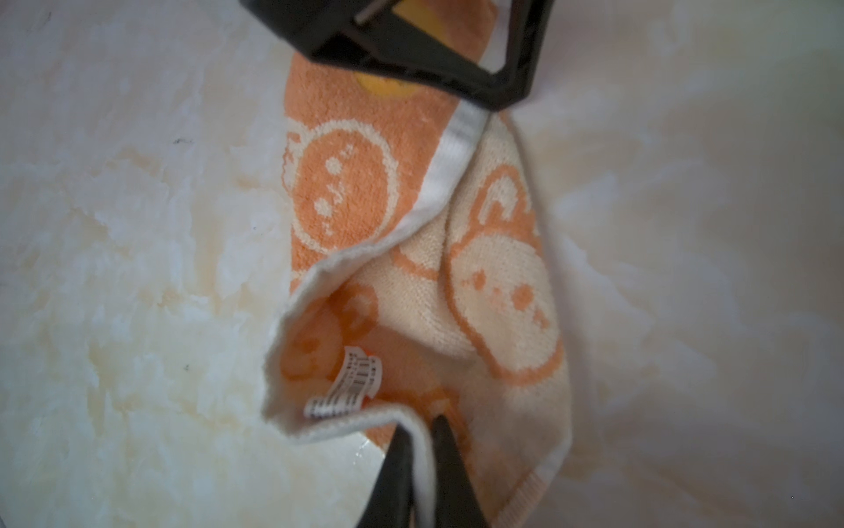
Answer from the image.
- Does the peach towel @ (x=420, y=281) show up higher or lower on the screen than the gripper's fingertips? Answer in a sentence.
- In the image, the peach towel @ (x=420, y=281) appears higher than the gripper's fingertips.
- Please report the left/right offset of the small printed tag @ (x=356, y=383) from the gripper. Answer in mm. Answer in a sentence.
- The left-right offset of the small printed tag @ (x=356, y=383) with respect to the end effector is 20 mm to the left.
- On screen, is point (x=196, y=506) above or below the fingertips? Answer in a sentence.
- Point (x=196, y=506) appears below the fingertips in the picture.
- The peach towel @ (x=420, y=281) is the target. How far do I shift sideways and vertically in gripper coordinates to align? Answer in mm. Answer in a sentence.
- The alignment correction needed for the peach towel @ (x=420, y=281) in gripper coordinates is 2 mm to the right and 34 mm up.
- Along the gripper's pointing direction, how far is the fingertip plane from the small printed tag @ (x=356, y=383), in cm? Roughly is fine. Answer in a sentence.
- The gripper's remaining advance to be level with the small printed tag @ (x=356, y=383) is 1 cm.
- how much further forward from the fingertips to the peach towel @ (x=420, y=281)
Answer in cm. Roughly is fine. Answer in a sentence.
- Moving straight along its axis, the tool tip reaches the level of the peach towel @ (x=420, y=281) after 3 cm.
